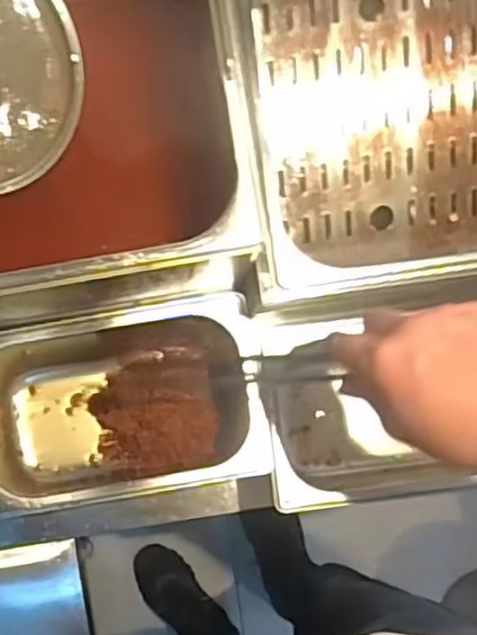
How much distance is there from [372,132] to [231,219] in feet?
0.794

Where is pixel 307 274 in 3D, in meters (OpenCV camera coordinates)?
(0.053, -0.028, 0.608)

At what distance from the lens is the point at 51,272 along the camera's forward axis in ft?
1.658

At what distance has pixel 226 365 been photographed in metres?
0.703

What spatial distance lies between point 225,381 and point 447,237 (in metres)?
0.252

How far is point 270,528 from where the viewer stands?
1.424 m

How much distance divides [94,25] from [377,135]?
0.267 meters

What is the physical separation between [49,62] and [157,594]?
3.595 feet

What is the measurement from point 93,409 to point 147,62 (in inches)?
12.46

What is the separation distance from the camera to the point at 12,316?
601mm

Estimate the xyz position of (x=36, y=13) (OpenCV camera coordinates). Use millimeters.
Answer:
(-142, -201, 532)

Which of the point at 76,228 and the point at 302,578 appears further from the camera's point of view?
the point at 302,578

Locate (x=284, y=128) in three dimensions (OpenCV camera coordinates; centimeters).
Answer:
(3.7, -16.2, 71.0)

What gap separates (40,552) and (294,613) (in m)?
0.869

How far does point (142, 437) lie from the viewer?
679mm

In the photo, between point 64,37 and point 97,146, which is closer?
point 64,37

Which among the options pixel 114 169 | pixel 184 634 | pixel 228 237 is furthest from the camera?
pixel 184 634

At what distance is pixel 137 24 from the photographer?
0.674 metres

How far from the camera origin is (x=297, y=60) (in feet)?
2.320

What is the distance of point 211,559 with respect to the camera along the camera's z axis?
1.429 meters

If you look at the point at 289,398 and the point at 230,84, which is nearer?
the point at 230,84

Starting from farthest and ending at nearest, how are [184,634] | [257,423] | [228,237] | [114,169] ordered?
1. [184,634]
2. [114,169]
3. [257,423]
4. [228,237]

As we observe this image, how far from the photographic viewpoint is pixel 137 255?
0.515 meters
